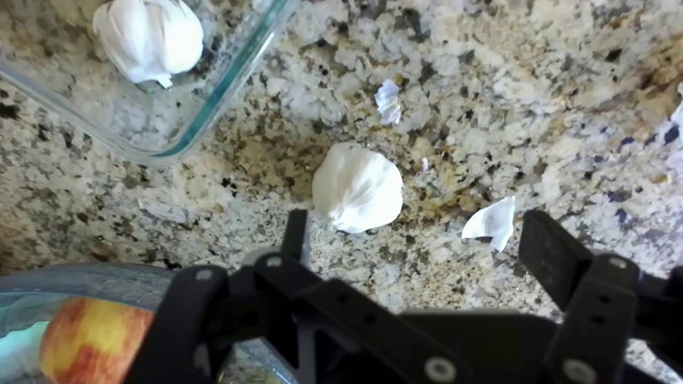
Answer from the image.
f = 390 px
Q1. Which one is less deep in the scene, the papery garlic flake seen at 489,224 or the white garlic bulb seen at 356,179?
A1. white garlic bulb

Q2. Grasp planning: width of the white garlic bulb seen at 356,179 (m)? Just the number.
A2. 0.060

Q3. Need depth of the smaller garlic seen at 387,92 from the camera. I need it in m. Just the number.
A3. 0.244

